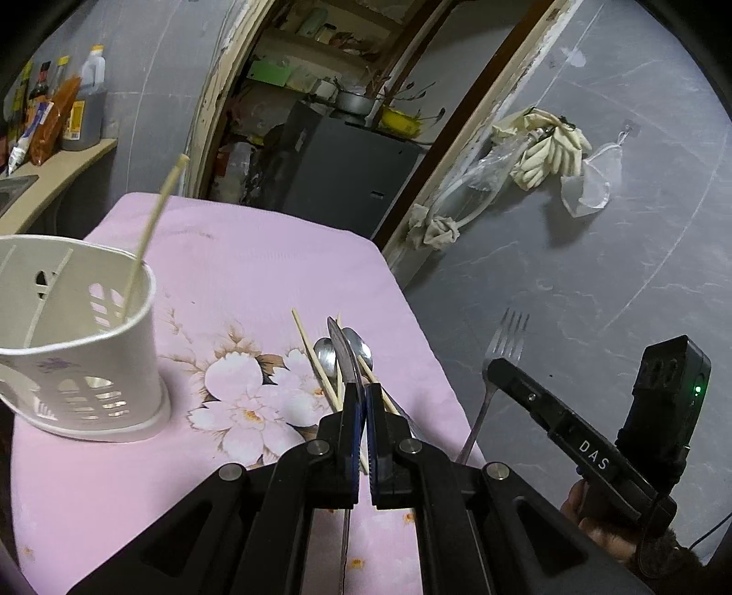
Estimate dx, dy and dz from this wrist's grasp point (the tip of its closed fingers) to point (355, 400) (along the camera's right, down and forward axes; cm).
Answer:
(-0.2, -0.3, -2.5)

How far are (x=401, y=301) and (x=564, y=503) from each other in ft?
1.170

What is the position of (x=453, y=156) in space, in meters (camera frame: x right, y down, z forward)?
(0.289, -0.510, 0.746)

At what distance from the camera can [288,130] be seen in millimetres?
1108

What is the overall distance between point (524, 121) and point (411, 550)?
0.927 metres

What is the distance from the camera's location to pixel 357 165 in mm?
1034

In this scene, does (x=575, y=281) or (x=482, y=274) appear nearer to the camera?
(x=575, y=281)

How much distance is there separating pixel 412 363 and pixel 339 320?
10.8cm

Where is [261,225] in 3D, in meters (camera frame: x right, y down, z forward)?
(-0.146, -0.135, 0.378)

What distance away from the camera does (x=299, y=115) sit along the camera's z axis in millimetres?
1005

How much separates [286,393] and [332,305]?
14.0 centimetres

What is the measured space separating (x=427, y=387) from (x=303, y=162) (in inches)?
37.85

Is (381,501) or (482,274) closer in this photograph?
(381,501)

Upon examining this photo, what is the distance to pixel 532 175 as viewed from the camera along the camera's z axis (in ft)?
1.918

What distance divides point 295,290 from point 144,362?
22.8 cm

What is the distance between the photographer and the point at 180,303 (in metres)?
0.235

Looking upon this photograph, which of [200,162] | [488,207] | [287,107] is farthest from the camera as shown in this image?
[287,107]

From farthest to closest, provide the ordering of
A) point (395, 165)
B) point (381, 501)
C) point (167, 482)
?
1. point (395, 165)
2. point (167, 482)
3. point (381, 501)

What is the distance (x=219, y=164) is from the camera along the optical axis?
1.226 meters

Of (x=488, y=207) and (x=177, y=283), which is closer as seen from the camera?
(x=177, y=283)

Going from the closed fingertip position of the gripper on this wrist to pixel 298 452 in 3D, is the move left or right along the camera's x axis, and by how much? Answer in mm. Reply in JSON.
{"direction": "left", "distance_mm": 18}

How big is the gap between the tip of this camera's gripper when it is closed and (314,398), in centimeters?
13.1

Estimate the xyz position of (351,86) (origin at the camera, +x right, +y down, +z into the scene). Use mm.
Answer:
(-66, -1550, 1404)

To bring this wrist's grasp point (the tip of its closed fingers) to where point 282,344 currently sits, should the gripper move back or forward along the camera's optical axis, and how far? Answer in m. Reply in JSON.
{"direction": "forward", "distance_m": 0.141}

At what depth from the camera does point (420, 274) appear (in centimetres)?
104.0

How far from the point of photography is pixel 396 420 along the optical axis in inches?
3.87

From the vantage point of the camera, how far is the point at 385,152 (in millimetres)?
1027
